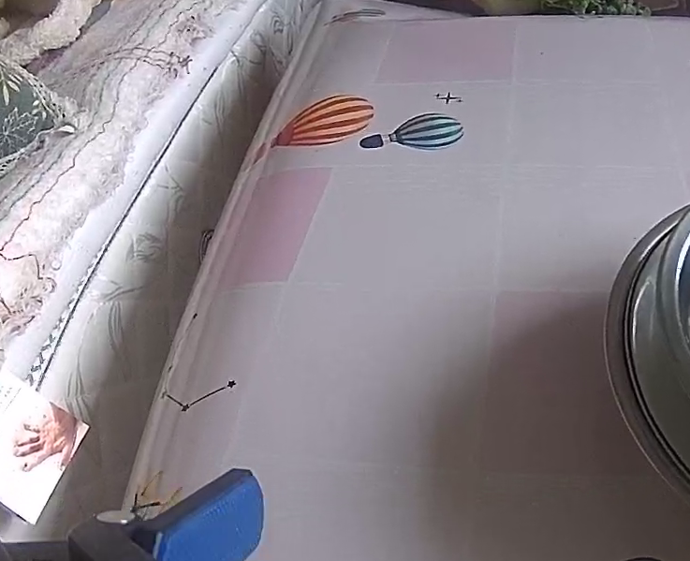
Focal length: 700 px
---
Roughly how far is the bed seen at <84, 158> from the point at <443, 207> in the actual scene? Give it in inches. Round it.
9 inches
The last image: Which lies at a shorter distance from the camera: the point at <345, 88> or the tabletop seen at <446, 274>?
The tabletop seen at <446, 274>
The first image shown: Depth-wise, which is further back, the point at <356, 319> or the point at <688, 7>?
The point at <688, 7>
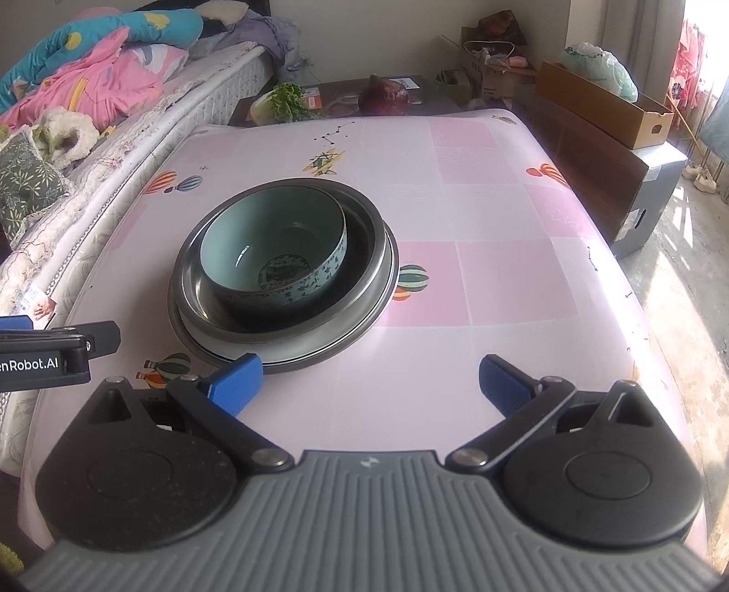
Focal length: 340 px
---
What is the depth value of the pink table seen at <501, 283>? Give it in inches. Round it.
12 inches
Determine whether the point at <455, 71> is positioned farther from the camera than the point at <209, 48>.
Yes
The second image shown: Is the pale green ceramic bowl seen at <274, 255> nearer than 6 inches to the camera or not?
No
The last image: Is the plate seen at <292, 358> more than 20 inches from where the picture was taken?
No
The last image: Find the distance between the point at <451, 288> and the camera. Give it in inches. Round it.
12 inches
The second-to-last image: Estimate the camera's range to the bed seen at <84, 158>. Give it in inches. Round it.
16 inches
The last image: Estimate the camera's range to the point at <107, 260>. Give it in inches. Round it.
14 inches
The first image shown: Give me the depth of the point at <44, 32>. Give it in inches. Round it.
20 inches
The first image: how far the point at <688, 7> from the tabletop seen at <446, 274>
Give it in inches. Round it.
20 inches
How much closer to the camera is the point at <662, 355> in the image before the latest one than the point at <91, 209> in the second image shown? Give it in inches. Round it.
8 inches
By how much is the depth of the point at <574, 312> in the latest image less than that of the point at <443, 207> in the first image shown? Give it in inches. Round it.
5 inches
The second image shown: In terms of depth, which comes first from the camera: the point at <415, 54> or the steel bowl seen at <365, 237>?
The steel bowl seen at <365, 237>
